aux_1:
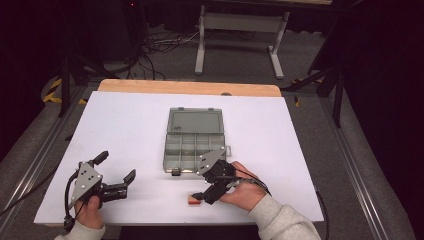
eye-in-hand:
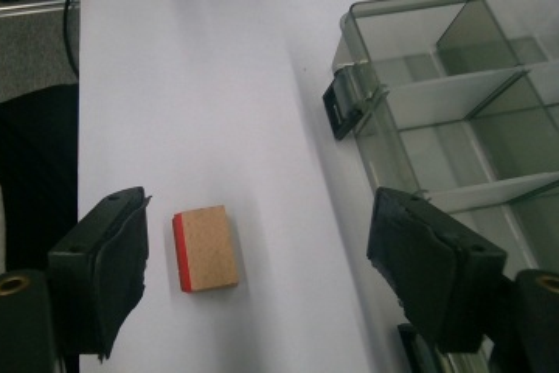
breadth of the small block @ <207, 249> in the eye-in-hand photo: 2.7 cm
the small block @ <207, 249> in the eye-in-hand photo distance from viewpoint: 14.7 cm
